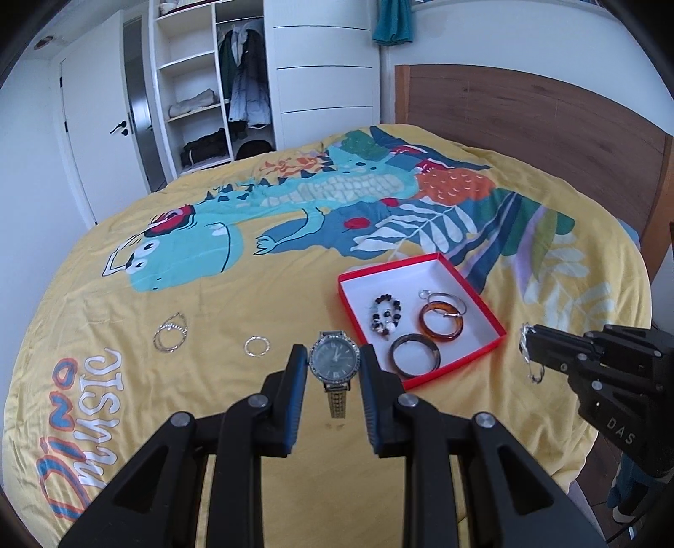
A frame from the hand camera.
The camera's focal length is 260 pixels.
**Question:** Estimate the distance between the camera and the dark-faced wristwatch at 334,363. Measure in centimeters. Leave out the unit.
**Answer:** 10.6

**Question:** Which has the lower depth value, the box at 453,286 or the spot at pixel 201,393?
**Answer:** spot at pixel 201,393

**Question:** Is the yellow dinosaur bedspread at 204,383 less than 50 centimetres from the camera? True or false?
**Answer:** True

**Question:** Give me the depth of the spot at pixel 388,103. Measure in centimeters. Leave out the unit.
**Answer:** 139.1

**Question:** Tell me how far into the scene the spot at pixel 137,181 sits, measured from the camera. Measure in centimeters. Leave out the unit.
**Answer:** 133.3

**Question:** What's the camera depth reading for the spot at pixel 480,270 (centimeters)? Leave out the unit.
**Answer:** 44.0

**Question:** The yellow dinosaur bedspread at 204,383 to the box at 453,286, how far (centimeters)? Leave out the unit.
**Answer:** 43.4

